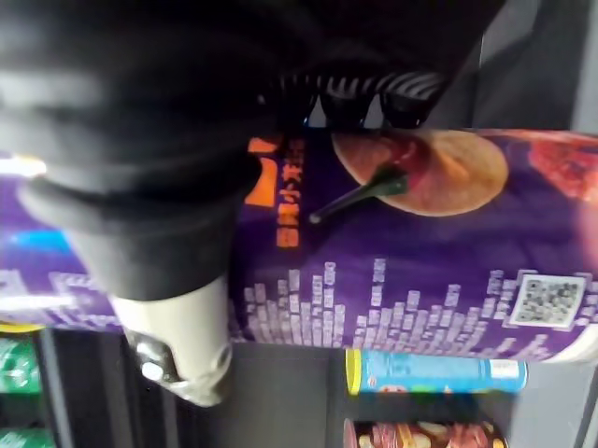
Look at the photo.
### What's the spatial distance between the purple can @ x=421, y=244 and pixel x=552, y=218 (cm)? Reply in plain English.
Somewhere around 3.5 centimeters.

### What's the spatial distance between pixel x=533, y=216 and pixel x=416, y=266 (cm)? Reply in plain English.
Somewhere around 3.4 centimeters.

### What's the spatial distance between pixel x=343, y=299 and pixel x=534, y=49 (cm)? Reply in plain English.
Somewhere around 43.2 centimeters.

### What's the spatial distance between pixel x=567, y=260 and pixel x=406, y=214 (cm)? Reply in plain English.
Somewhere around 4.4 centimeters.

